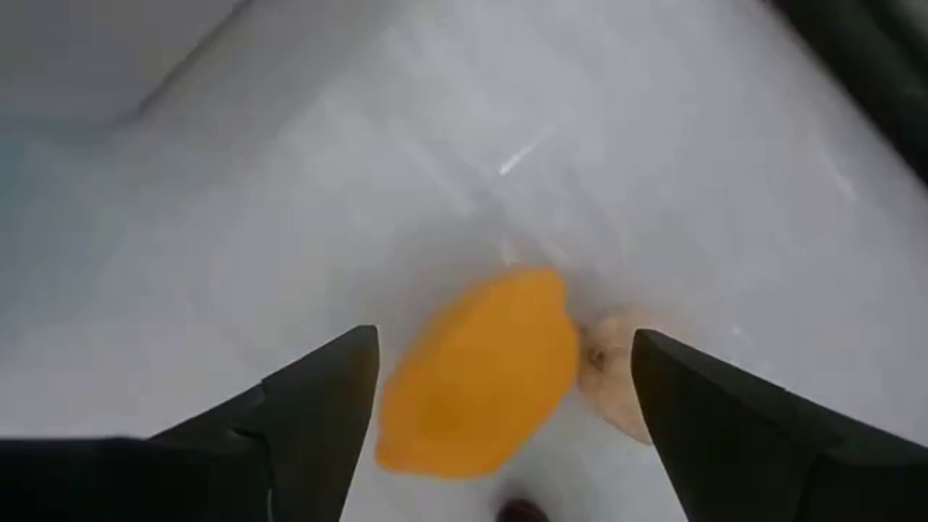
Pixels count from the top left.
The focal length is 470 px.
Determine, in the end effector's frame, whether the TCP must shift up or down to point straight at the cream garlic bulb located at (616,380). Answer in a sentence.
In the tool frame, the vertical direction toward the cream garlic bulb located at (616,380) is down.
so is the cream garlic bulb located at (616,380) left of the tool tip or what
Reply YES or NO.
NO
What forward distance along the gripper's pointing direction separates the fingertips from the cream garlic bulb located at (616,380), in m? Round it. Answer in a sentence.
The axial distance from the jaws to the cream garlic bulb located at (616,380) is 0.03 m.
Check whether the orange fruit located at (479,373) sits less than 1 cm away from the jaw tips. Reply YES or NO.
NO
